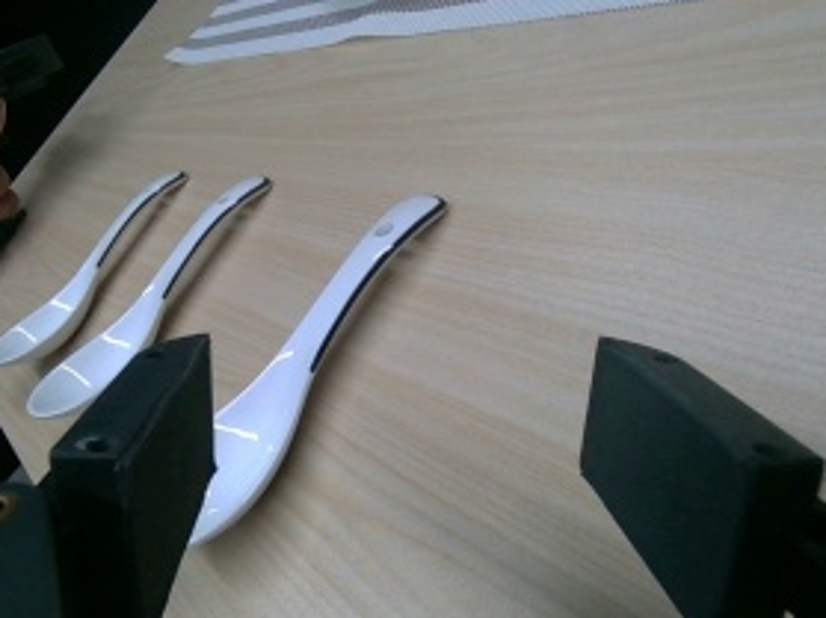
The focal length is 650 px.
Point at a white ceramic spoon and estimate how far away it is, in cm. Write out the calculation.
Location: (87, 371)
Edge pixels: (42, 415), (269, 181)
Apparent size = sqrt((269 - 42)**2 + (415 - 181)**2) = 326 px
True size ~ 13.1 cm
Depth = focal length * true size / apparent size = 650 * 13.1 / 326 = 26.1 cm
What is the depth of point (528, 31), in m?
0.225
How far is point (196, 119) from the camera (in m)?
0.380
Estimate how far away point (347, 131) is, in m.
0.264
